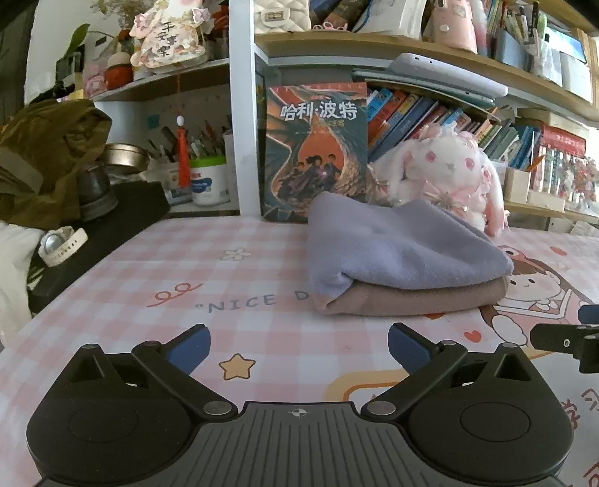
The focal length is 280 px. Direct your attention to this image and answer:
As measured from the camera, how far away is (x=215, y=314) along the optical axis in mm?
240

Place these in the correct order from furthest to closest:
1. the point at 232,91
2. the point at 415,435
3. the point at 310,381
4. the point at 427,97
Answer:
the point at 427,97 → the point at 232,91 → the point at 310,381 → the point at 415,435

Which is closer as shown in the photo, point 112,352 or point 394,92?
point 112,352

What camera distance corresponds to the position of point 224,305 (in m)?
0.25

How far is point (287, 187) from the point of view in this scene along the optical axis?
436mm

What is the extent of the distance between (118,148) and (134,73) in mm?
176

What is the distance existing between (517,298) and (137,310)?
39.8 centimetres

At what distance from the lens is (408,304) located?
21.9cm

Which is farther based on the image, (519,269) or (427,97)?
(427,97)

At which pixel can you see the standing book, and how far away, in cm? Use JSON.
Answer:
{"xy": [316, 150], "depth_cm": 41.2}

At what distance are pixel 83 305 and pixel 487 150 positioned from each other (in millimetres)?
743

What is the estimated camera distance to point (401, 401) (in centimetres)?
6.2

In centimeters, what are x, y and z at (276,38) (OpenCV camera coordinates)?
(-4.0, -37.7, 37.0)

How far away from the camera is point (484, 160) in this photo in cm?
35.2

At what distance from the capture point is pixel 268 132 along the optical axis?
0.43 m

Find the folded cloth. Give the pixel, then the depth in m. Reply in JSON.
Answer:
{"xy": [404, 262], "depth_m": 0.210}

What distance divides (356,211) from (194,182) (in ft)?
1.24

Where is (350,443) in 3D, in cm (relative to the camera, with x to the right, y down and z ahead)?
(1.1, 3.9, 4.9)

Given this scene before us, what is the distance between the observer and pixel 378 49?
0.39 metres

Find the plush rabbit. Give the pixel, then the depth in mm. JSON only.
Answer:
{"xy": [445, 169], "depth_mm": 363}
